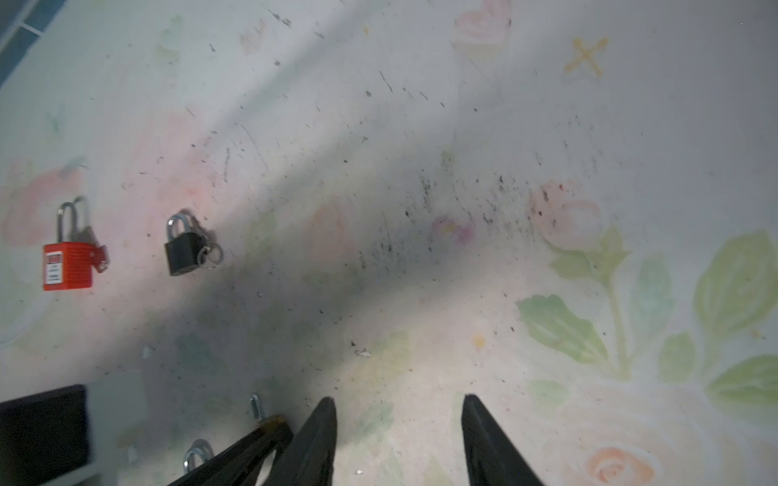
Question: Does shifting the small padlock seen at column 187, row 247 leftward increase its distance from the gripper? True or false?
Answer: true

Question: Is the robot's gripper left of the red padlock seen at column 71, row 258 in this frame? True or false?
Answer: false

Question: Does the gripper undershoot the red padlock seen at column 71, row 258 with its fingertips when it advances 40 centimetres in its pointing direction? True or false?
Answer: false

